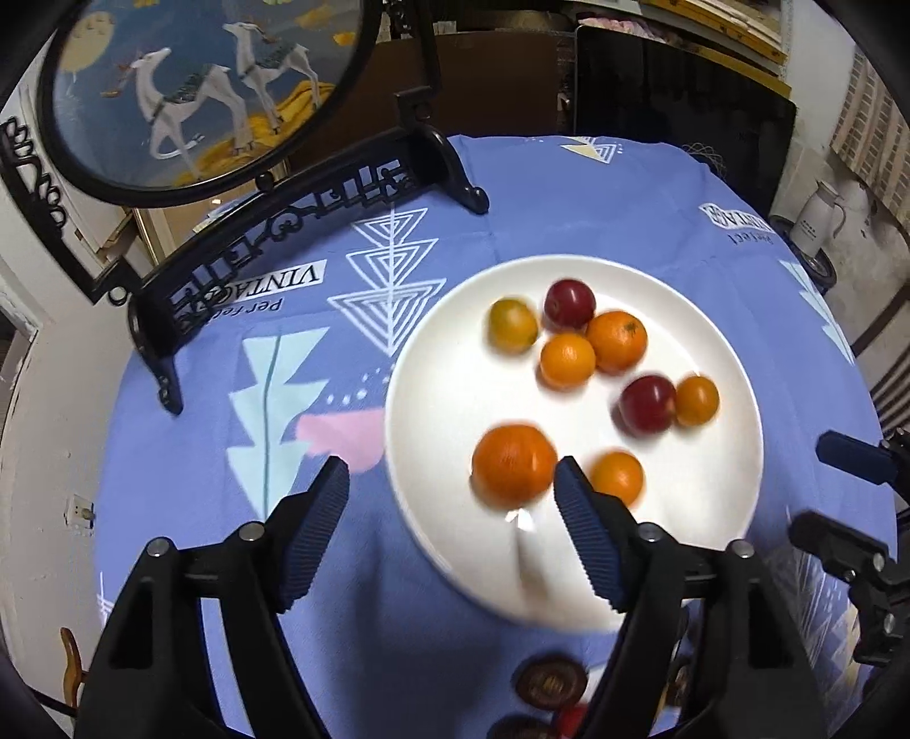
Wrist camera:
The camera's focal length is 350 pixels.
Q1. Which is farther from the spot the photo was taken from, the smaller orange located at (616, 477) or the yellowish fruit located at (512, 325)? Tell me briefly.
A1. Looks like the yellowish fruit.

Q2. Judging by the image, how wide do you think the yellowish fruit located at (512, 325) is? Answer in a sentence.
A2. It's about 34 mm across.

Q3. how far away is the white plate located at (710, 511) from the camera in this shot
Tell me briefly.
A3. 166 mm from the camera.

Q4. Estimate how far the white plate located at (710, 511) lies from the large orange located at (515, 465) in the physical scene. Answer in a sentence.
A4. It comes to 143 mm.

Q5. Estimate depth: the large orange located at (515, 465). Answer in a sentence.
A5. I'd estimate 165 mm.

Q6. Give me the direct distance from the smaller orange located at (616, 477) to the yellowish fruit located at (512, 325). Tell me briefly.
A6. 115 mm or so.

